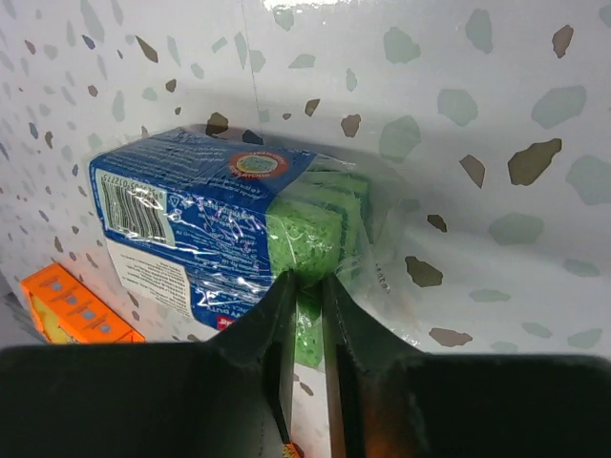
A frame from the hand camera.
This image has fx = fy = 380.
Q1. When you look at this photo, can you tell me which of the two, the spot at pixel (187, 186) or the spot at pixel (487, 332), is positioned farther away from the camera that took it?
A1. the spot at pixel (487, 332)

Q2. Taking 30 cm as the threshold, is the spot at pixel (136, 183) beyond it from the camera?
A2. nope

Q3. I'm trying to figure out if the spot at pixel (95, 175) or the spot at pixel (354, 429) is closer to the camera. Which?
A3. the spot at pixel (354, 429)

